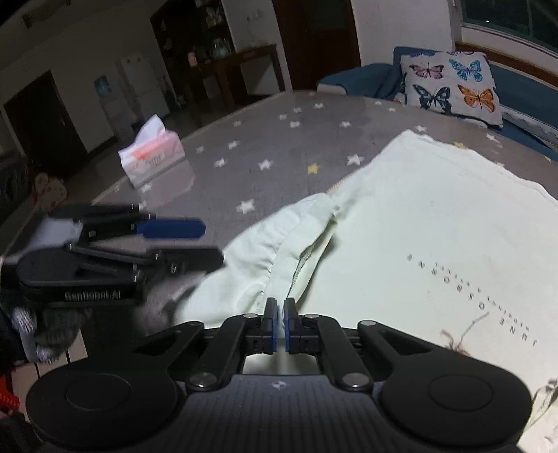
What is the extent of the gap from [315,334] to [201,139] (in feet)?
1.786

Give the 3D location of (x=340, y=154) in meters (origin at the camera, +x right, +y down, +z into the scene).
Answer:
(0.089, -0.126, 0.357)

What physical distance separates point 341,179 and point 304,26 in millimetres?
2440

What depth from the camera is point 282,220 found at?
19.5 centimetres

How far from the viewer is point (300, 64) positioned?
2164mm

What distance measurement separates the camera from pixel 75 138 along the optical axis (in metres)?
3.237

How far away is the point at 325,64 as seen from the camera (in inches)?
78.86

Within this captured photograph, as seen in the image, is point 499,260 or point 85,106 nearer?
point 499,260

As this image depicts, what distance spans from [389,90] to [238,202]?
165.3cm

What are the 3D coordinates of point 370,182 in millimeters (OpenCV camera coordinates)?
(111, -71, 299)

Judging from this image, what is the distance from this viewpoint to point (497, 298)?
159 millimetres

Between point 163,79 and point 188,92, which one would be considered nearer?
point 188,92

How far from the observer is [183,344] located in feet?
0.243

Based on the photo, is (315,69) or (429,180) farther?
(315,69)

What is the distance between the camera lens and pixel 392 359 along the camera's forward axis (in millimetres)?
62

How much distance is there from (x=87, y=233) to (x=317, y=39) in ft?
8.353

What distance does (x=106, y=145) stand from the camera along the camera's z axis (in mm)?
3700
